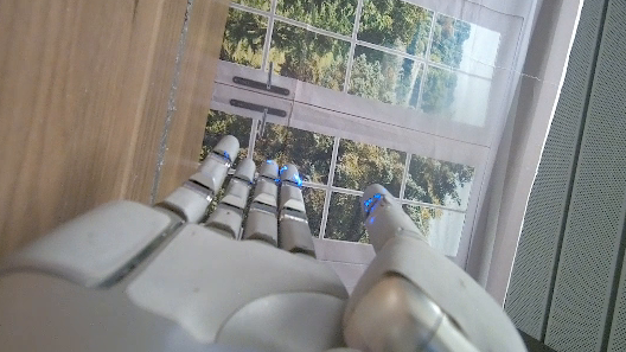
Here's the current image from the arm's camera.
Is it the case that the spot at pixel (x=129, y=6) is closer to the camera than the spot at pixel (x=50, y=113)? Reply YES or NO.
NO

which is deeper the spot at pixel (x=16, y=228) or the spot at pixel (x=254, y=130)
spot at pixel (x=254, y=130)

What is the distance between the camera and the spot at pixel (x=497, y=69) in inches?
28.7

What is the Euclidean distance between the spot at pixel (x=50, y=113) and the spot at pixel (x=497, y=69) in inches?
35.2

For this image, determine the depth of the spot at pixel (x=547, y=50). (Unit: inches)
29.1

